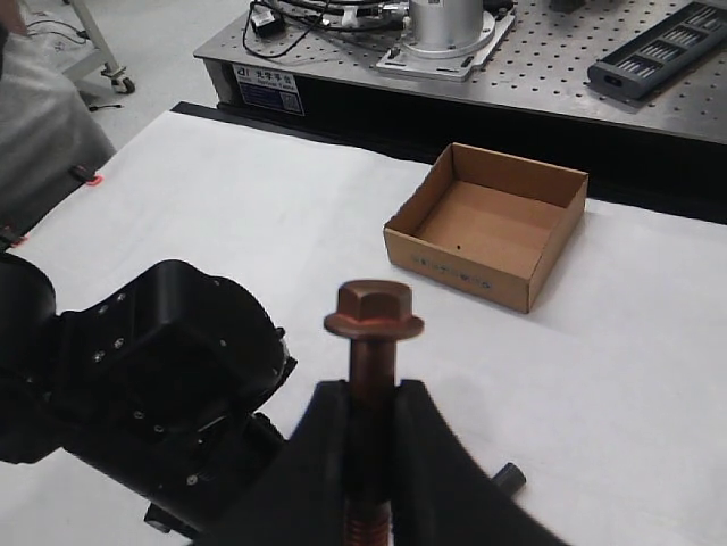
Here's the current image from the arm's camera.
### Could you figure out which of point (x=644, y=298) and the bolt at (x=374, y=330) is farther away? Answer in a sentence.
Comparing the bolt at (x=374, y=330) and point (x=644, y=298), the more distant object is point (x=644, y=298).

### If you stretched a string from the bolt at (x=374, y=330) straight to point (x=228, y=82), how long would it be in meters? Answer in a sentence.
Between the bolt at (x=374, y=330) and point (x=228, y=82), the distance is 0.840 m.

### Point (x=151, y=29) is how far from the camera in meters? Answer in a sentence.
From the lens, point (x=151, y=29) is about 2.638 m away.

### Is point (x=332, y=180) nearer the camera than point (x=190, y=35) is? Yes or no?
yes

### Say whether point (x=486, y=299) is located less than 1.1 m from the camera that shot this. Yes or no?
yes

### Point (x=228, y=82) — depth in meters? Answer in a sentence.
The distance from the camera to point (x=228, y=82) is 0.866 m.

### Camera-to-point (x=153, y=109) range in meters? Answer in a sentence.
From the viewpoint of this photo, point (x=153, y=109) is 2.155 m away.

